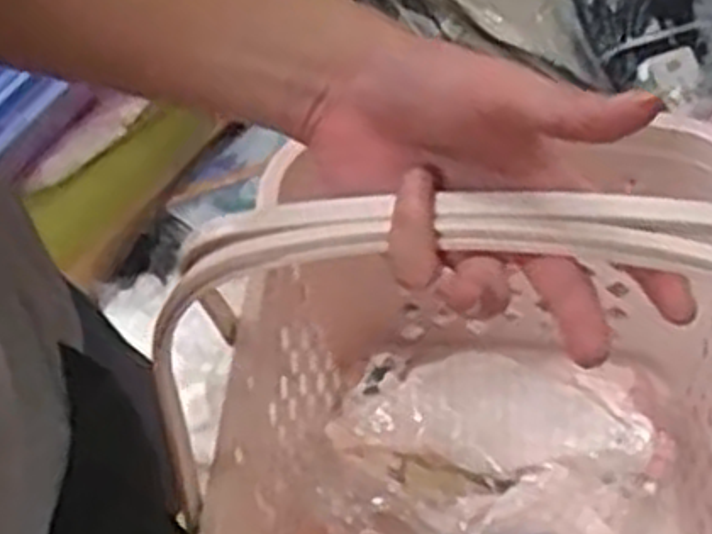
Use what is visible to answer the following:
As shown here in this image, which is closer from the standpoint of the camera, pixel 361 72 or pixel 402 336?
pixel 361 72

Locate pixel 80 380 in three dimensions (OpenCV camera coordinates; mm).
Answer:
(-122, 50, 519)

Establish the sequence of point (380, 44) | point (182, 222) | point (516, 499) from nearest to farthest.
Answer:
point (380, 44), point (516, 499), point (182, 222)

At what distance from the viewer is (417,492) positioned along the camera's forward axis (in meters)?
0.69

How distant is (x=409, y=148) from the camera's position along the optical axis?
1.441ft

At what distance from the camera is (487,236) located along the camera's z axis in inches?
17.00

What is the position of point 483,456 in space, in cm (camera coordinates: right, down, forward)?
(7.5, 11.1, 67.6)

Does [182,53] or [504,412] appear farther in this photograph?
[504,412]

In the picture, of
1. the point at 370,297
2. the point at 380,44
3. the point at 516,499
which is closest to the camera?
the point at 380,44

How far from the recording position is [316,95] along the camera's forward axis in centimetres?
44.6

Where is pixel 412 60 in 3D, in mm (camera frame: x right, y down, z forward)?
(21, -75, 418)

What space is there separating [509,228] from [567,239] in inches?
0.85

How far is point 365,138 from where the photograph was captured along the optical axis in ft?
1.44

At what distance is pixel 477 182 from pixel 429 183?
0.064 ft

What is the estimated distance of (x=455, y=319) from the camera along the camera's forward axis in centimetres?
79.8

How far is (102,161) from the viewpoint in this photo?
137.4 cm

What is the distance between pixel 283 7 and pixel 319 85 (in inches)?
1.27

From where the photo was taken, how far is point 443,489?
0.69 m

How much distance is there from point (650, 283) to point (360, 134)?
0.402 feet

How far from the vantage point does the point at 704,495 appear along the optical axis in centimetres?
69.4

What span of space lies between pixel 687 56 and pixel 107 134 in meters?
0.67

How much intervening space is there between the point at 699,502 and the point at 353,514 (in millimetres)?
212

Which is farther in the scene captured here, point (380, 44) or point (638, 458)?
point (638, 458)
